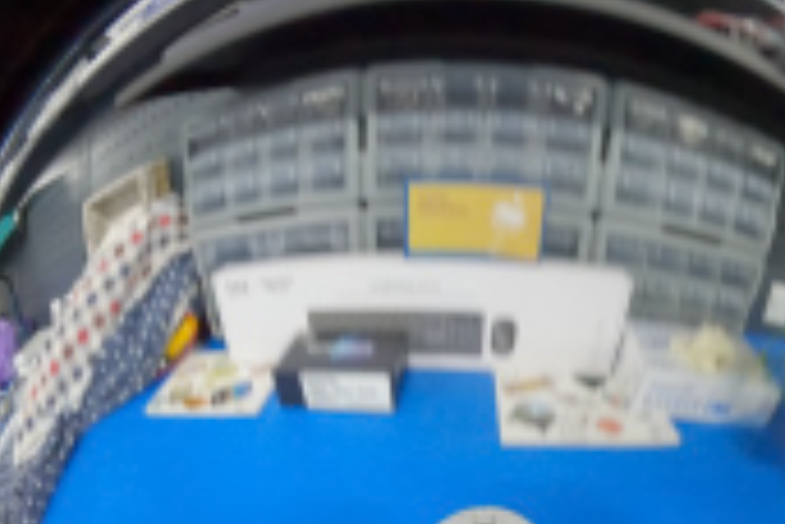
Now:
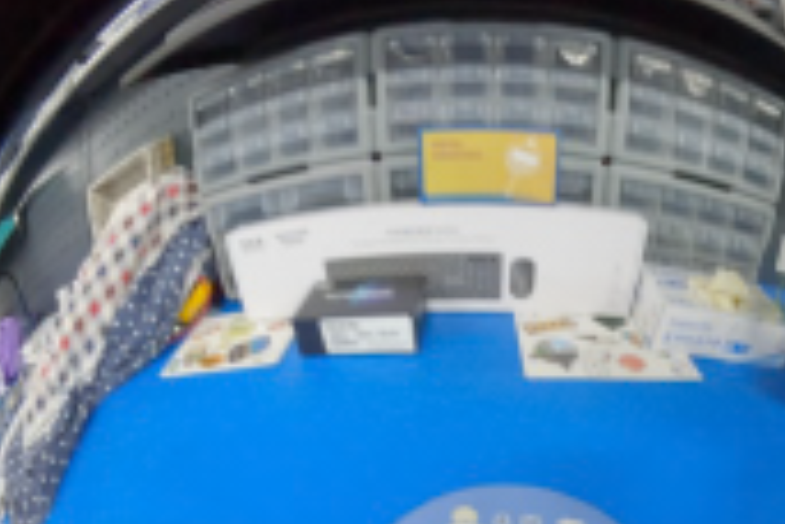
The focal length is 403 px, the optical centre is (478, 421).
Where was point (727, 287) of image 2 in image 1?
[710, 347]
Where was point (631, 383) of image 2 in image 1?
[607, 447]
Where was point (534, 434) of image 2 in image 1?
[507, 501]
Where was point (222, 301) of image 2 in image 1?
[208, 338]
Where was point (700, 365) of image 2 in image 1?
[679, 427]
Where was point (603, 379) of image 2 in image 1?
[580, 443]
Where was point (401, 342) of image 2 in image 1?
[379, 401]
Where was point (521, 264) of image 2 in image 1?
[502, 323]
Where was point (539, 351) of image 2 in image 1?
[516, 413]
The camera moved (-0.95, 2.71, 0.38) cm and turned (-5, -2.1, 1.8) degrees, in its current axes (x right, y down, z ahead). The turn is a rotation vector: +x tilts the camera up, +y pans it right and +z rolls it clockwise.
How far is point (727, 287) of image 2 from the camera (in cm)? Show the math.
Same point in image 1: (710, 347)
Lens distortion: too large to triangulate
Depth ≈ 39.6 cm
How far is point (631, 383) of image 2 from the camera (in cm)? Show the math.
Same point in image 1: (607, 447)
Lens distortion: too large to triangulate
Depth ≈ 40.1 cm
